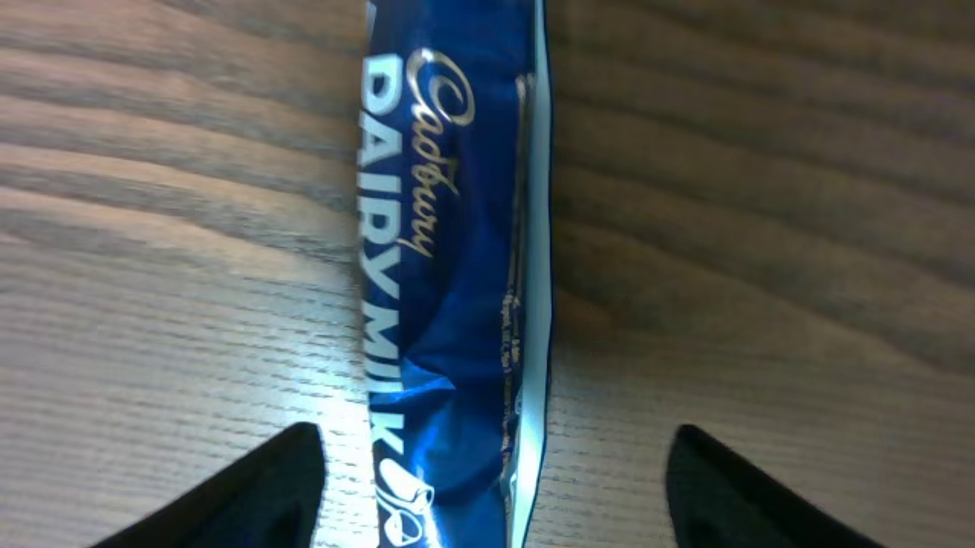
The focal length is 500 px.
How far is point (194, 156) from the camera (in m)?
0.107
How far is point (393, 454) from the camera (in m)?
0.097
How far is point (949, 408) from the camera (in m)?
0.119
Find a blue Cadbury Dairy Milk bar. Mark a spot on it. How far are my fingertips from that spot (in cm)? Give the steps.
Where the fingertips would meet: at (486, 450), depth: about 9.5 cm
Blue Cadbury Dairy Milk bar: at (450, 261), depth: about 8.7 cm
Ahead = object depth - fingertip depth = 8.7 - 9.5 = -0.8 cm
Right of the fingertips: about -0.6 cm
Down from the fingertips: about -3.6 cm
Distance = sqrt(ahead^2 + right^2 + down^2) = sqrt((-0.8)^2 + (-0.6)^2 + (-3.6)^2) = 3.7 cm
